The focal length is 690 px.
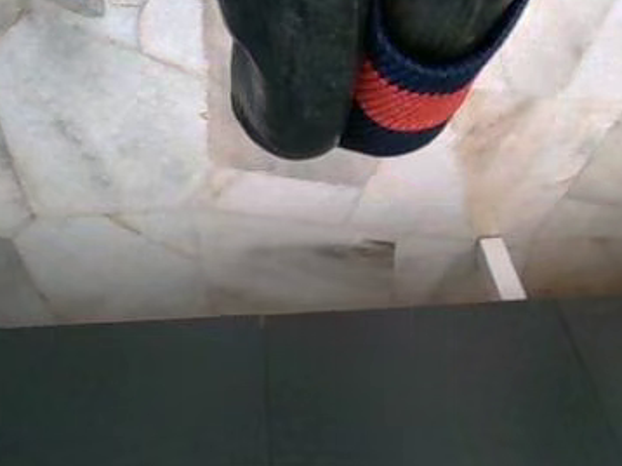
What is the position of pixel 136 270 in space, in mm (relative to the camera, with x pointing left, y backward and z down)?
(272, -1102, 57)

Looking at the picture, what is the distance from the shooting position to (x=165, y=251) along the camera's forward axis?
3.542 feet

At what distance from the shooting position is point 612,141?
100.8 centimetres

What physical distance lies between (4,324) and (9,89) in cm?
44.6

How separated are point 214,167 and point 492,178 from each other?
16.29 inches

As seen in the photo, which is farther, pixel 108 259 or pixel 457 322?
pixel 108 259

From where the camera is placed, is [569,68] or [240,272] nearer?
[569,68]

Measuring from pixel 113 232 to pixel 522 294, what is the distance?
0.609 metres

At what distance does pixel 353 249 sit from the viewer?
112.2cm

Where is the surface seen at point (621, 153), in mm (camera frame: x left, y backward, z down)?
(-466, -1025, -119)

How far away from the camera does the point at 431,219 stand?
3.588 feet

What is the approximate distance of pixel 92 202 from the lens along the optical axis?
100.1cm

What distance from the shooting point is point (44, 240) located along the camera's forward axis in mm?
1040

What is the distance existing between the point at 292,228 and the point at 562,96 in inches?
17.27

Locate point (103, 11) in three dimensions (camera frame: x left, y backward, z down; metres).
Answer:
(0.245, -0.812, -0.261)

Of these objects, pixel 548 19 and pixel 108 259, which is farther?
pixel 108 259

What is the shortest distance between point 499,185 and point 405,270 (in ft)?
0.717

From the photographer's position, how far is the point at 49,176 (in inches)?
37.92

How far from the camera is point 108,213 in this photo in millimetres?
1016

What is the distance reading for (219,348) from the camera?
832 millimetres

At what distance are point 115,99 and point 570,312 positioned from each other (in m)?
0.644
